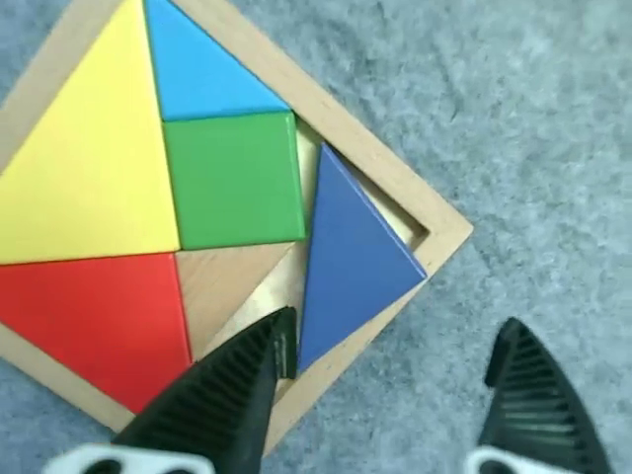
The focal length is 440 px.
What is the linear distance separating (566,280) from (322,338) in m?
0.080

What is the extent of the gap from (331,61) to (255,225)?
0.168 feet

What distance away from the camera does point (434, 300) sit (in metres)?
0.143

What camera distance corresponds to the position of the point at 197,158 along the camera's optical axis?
0.408ft

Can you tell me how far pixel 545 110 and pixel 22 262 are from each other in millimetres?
159

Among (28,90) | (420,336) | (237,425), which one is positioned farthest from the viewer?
(420,336)

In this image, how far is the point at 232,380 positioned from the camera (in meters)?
0.095

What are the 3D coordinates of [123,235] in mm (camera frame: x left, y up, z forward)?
(59, 1, 129)

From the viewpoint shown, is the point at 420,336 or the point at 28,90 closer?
the point at 28,90

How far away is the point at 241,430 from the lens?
3.31 inches

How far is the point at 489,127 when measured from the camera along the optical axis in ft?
0.431

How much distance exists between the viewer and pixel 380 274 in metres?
0.131

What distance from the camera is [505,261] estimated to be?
141mm

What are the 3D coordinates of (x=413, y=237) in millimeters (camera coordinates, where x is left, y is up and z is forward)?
(-26, 0, 135)

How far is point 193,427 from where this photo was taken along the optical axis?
83mm

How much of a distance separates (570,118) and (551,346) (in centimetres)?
7.3

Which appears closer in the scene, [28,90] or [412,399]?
[28,90]

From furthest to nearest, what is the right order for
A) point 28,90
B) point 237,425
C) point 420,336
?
point 420,336
point 28,90
point 237,425

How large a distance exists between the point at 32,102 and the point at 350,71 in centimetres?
8.7

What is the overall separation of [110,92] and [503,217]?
11.8 cm

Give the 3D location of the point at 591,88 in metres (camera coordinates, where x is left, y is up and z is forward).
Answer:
(-0.076, 0.043, 0.130)

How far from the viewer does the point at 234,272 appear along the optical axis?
131 mm

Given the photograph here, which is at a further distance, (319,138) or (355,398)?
(355,398)
